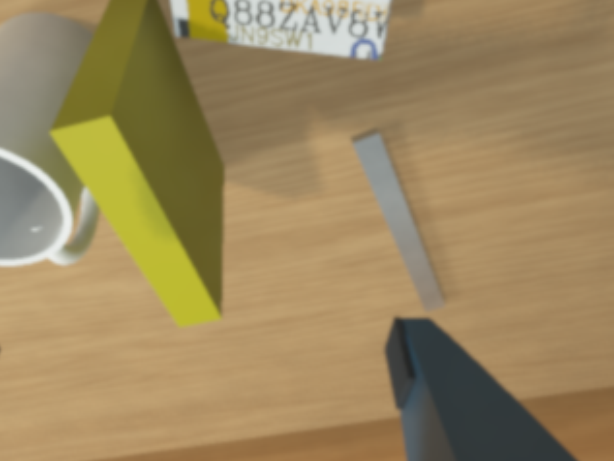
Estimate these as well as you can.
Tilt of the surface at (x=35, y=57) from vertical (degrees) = 0
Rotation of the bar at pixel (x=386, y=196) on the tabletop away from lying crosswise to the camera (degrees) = 68
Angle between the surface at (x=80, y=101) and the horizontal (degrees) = 90
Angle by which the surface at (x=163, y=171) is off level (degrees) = 90
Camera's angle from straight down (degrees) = 46
